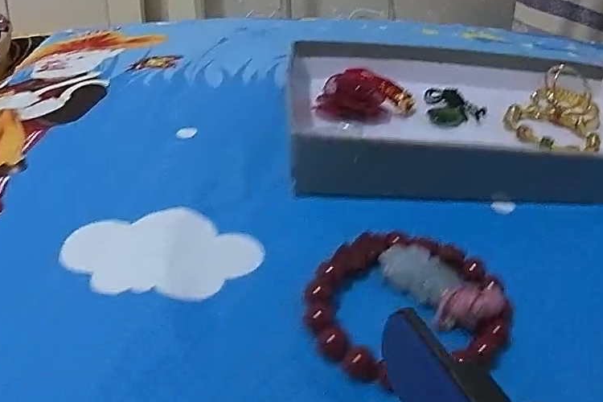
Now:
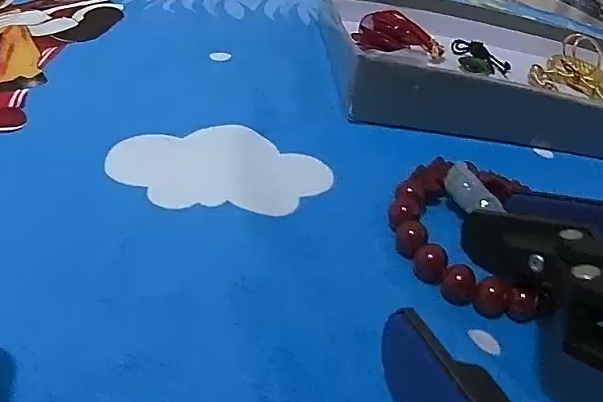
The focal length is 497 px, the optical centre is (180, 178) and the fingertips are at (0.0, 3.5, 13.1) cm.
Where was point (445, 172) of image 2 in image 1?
[370, 247]
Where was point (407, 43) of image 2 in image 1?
[373, 102]
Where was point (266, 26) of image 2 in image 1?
[239, 94]
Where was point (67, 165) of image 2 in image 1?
[29, 252]
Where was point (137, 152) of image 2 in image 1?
[89, 239]
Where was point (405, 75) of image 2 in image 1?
[343, 147]
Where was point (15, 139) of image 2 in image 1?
out of view
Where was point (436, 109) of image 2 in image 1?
[382, 177]
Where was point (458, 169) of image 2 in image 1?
[388, 242]
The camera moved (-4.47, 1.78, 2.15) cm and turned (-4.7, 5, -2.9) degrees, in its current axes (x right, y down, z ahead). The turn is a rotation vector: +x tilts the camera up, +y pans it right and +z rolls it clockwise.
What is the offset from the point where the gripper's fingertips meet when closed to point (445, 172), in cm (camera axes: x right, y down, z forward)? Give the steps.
In image 1: (370, 247)
Lens distortion: too large to triangulate
Estimated depth ≈ 17.4 cm
Right of the camera ≈ 10.3 cm
Down from the camera ≈ -0.2 cm
Offset = (right, down, depth) − fingertips = (10.3, -0.2, 17.4) − (0.0, 3.5, 13.1) = (10.3, -3.7, 4.3) cm
Is that point where the fingertips would close? no
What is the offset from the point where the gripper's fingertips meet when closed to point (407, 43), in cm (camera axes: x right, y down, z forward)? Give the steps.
In image 1: (373, 102)
Lens distortion: too large to triangulate
Estimated depth ≈ 27.9 cm
Right of the camera ≈ 14.2 cm
Down from the camera ≈ -8.4 cm
Offset = (right, down, depth) − fingertips = (14.2, -8.4, 27.9) − (0.0, 3.5, 13.1) = (14.2, -11.9, 14.8) cm
Is that point where the fingertips would close? no
